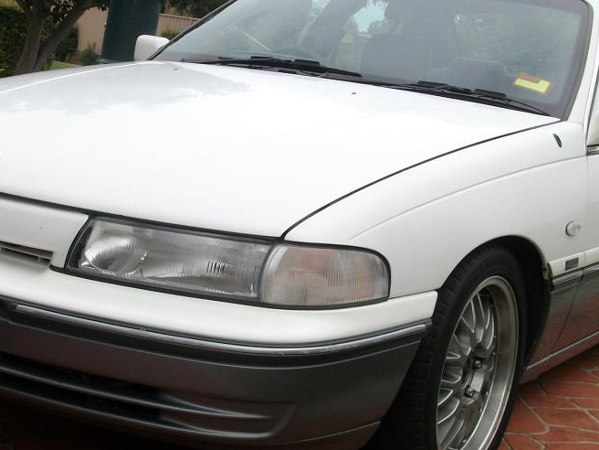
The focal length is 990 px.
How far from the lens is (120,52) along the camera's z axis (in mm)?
7989

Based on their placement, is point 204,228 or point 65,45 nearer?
point 204,228

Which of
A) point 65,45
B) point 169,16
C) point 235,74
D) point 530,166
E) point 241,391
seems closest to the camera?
point 241,391

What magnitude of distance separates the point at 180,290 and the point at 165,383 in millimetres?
202

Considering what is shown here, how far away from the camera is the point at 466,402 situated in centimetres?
293

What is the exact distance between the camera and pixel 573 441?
356cm

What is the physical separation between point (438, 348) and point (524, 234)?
20.1 inches

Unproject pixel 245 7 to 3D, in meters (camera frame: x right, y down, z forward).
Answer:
(-0.22, -0.90, 4.08)

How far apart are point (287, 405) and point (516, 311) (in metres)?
1.04

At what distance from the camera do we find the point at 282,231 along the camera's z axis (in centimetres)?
217

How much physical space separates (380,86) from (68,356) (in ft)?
5.08

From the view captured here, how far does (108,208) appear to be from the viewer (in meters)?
2.25

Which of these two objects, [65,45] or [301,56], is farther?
[65,45]

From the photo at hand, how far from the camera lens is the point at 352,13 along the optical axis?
371 cm

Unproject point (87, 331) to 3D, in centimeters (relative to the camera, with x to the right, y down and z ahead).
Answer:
(-46, 23, 217)

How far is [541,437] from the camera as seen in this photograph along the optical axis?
3.56 m

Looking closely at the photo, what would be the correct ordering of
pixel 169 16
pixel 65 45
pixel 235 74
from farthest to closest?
pixel 169 16
pixel 65 45
pixel 235 74

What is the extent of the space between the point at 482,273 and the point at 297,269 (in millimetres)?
705

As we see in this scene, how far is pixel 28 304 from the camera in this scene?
2228 mm

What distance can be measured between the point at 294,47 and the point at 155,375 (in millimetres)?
1810

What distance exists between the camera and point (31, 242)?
2306 mm

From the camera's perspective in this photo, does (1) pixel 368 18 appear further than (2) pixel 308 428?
Yes

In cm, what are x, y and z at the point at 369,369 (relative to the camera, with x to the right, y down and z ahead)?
(16, 33, 229)
